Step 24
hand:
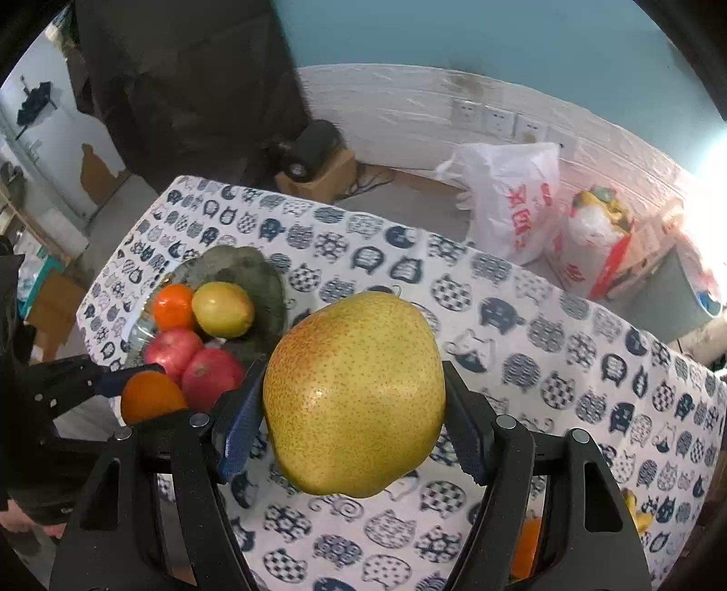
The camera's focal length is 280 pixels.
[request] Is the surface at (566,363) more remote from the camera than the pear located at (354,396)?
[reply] yes
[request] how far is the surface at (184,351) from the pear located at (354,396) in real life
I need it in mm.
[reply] Approximately 240mm.
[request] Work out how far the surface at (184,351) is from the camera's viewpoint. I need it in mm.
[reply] 245mm, roughly.
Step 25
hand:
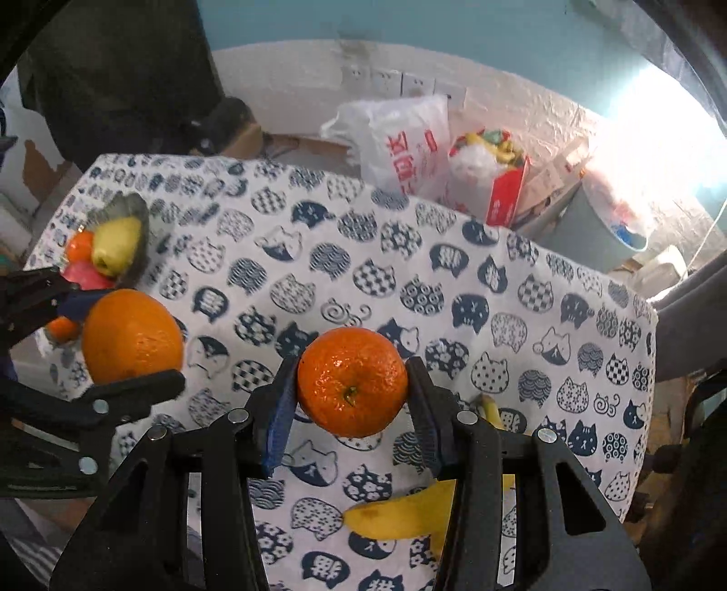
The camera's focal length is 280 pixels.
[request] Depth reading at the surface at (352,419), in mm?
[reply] It's 93mm away.
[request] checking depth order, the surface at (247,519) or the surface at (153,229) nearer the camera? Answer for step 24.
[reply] The surface at (247,519), it seems.
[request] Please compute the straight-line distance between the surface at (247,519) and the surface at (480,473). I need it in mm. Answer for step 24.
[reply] About 231mm.
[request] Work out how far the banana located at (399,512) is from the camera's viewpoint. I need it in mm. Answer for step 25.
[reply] The banana located at (399,512) sits about 151mm away.
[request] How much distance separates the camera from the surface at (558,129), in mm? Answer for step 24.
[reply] About 440mm from the camera.
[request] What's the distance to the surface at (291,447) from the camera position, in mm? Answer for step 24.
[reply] It's 78mm away.
